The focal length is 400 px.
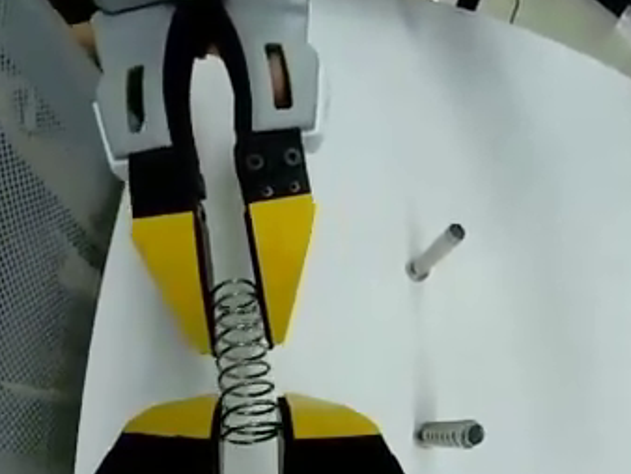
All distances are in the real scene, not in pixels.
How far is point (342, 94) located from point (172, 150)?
250 millimetres

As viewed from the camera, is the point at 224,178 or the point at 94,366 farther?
the point at 224,178

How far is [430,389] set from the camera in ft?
0.770

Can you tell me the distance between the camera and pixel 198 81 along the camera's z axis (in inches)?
12.52

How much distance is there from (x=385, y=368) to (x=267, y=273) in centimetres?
14.5

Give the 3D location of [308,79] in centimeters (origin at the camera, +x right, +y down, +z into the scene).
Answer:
(-0.1, -5.5, 13.0)

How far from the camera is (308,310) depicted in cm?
24.4

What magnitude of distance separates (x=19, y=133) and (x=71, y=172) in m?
0.055

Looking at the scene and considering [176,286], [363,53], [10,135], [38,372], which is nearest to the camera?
[176,286]

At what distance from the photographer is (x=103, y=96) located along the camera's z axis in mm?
118

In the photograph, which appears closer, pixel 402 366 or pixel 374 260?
pixel 402 366

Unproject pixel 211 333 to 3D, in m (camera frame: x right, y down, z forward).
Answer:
(-0.033, 0.032, 0.125)

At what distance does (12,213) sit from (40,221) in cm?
2.5

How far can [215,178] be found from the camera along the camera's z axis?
0.275m

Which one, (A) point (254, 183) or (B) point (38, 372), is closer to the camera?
(A) point (254, 183)

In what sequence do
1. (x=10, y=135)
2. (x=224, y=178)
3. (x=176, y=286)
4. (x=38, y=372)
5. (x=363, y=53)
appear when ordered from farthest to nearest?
1. (x=363, y=53)
2. (x=224, y=178)
3. (x=38, y=372)
4. (x=10, y=135)
5. (x=176, y=286)

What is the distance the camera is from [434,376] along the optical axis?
9.42 inches

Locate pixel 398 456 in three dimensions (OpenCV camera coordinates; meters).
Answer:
(0.056, 0.132, 0.212)

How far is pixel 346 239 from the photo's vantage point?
0.272 metres

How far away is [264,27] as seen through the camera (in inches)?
5.08

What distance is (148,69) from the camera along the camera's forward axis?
122 millimetres

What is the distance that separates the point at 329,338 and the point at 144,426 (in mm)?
161

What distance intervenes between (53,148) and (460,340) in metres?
0.306
